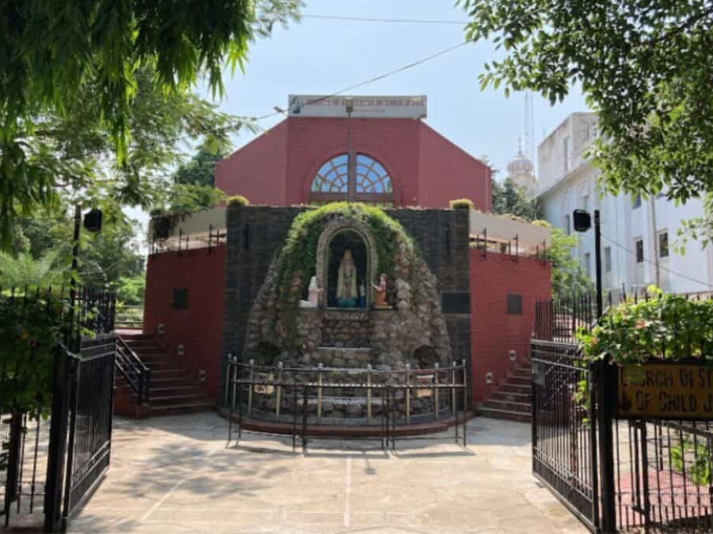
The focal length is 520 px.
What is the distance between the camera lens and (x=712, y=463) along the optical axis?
428cm

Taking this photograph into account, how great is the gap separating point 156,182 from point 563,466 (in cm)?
1037

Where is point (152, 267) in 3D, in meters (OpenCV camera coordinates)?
(-6.33, 0.00, 16.14)

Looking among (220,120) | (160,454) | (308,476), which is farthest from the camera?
(220,120)

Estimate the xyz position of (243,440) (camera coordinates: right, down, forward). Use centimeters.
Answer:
(-203, 311, 935)

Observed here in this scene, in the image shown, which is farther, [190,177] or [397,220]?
[190,177]

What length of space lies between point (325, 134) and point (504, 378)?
11.6 meters

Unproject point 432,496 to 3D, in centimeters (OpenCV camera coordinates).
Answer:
(88, 268, 608)

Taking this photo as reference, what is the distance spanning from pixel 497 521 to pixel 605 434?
141 cm

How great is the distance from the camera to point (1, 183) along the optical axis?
4305mm

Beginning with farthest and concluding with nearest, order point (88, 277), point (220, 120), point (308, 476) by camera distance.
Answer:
point (88, 277)
point (220, 120)
point (308, 476)

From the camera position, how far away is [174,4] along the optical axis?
3484mm

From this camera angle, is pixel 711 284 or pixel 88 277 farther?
pixel 88 277

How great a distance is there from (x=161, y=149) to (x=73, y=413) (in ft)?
26.1

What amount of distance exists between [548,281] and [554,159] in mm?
24954

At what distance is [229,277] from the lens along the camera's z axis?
1374 cm

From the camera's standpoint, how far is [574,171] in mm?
30020

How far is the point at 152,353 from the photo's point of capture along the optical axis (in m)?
14.6

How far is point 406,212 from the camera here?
1418cm

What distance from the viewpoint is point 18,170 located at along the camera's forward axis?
167 inches

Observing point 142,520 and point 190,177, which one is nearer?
point 142,520

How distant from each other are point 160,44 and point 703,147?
635 centimetres

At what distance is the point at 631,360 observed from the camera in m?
4.62
